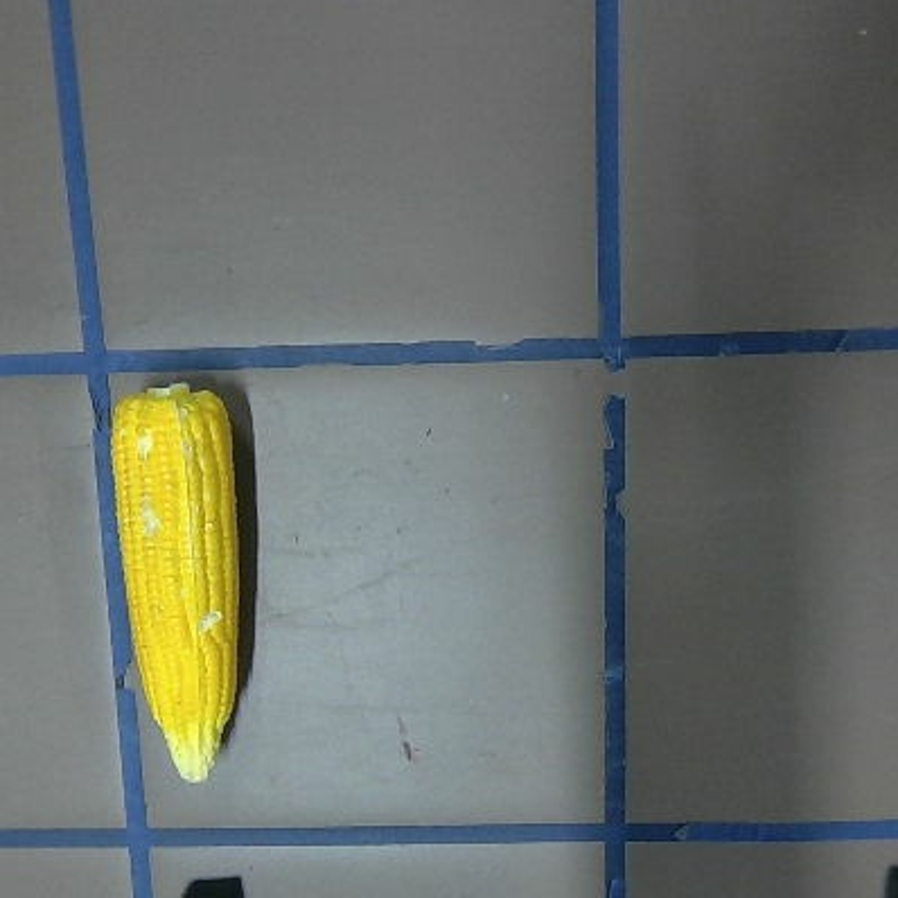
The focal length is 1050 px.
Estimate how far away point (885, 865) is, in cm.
52.1
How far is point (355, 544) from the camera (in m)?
0.50
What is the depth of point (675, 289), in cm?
47.2
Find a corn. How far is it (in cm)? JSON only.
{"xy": [170, 429], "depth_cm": 44.6}
